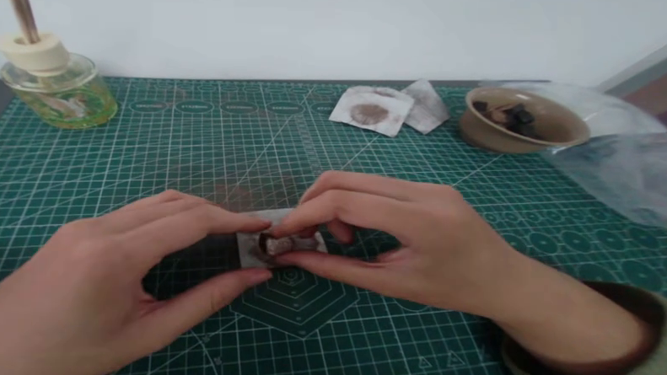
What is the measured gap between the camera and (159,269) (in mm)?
149

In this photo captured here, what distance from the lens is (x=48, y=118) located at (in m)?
0.174

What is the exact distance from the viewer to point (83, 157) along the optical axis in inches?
7.05

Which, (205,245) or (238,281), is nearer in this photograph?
(238,281)

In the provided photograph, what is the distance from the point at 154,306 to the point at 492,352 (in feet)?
0.690

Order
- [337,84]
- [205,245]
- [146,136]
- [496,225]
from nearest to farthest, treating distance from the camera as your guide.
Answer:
[205,245]
[146,136]
[496,225]
[337,84]

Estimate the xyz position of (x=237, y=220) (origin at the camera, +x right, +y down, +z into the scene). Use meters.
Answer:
(-0.050, 0.023, 0.130)

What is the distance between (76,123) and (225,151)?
0.140 m

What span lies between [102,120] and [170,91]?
0.291ft

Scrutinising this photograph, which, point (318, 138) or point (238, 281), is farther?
point (318, 138)

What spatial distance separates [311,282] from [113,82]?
0.336 meters

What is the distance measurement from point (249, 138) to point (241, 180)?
6.6 centimetres

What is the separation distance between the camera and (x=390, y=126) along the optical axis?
1.029 ft

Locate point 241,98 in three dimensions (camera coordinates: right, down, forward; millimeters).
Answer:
(-102, -135, 290)

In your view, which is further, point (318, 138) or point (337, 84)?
point (337, 84)

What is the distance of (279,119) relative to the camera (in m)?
0.284

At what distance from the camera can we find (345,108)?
12.13 inches

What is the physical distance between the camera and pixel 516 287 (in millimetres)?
147

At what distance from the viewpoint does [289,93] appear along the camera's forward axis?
319 millimetres

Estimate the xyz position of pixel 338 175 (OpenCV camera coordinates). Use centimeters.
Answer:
(0.2, -0.9, 14.9)

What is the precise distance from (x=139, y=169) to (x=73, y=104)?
9.0cm

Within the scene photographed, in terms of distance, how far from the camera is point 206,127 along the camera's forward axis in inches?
9.63

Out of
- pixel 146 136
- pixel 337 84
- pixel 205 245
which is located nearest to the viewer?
pixel 205 245
